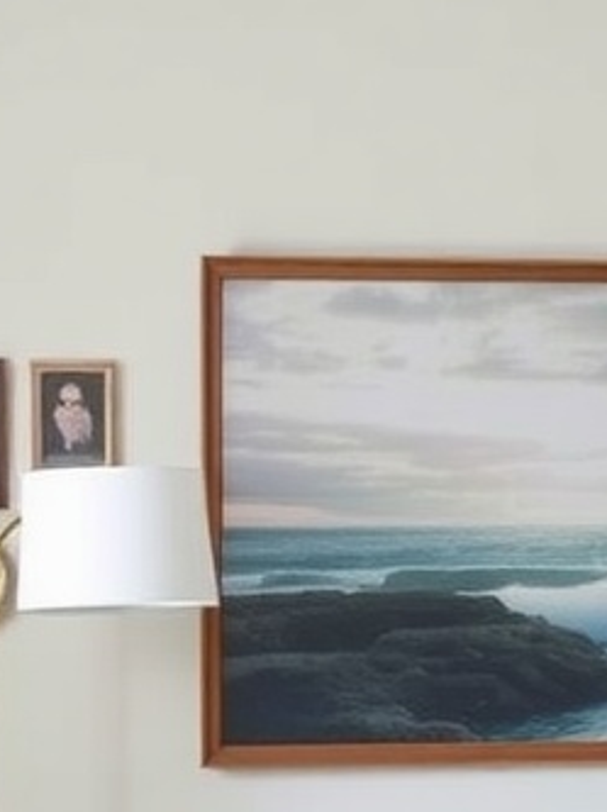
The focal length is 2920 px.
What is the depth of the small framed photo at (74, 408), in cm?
538.3
